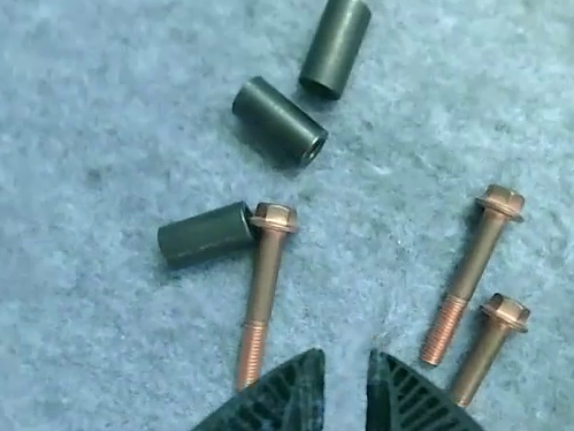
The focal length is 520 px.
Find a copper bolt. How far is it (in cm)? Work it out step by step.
Location: (502, 202)
Edges: (448, 347), (508, 188)
Apparent span = √((508 − 448)² + (347 − 188)²) = 170 px
True span ≈ 6.6 cm
Distance = focal length × true span ÷ apparent span = 520 × 6.6 ÷ 170 = 20.2 cm
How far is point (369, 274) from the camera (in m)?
0.210
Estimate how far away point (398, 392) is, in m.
0.112
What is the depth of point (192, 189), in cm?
20.9
